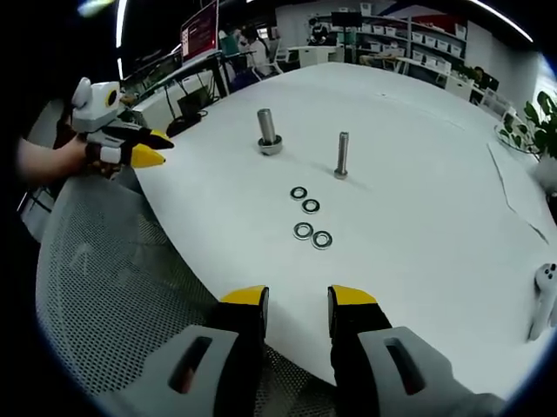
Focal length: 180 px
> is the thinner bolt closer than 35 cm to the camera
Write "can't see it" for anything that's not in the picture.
Yes.
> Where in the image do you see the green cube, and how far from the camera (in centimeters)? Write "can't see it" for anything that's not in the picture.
can't see it
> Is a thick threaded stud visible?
Yes.
